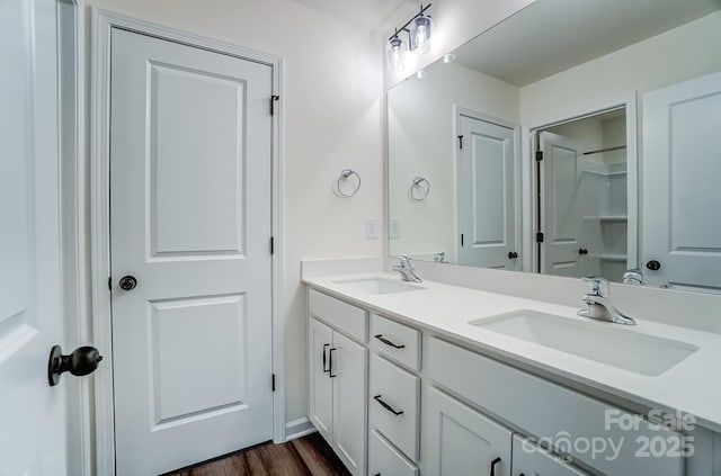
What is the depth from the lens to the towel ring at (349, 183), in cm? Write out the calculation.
Edge pixels: (347, 168), (347, 198)
Physical size across the view ~ 17.9 cm
Apparent size = 198 - 168 = 30 px
Focal length ~ 320 px
Distance from the camera = focal length * physical size / apparent size = 320 * 17.9 / 30 = 190.9 cm
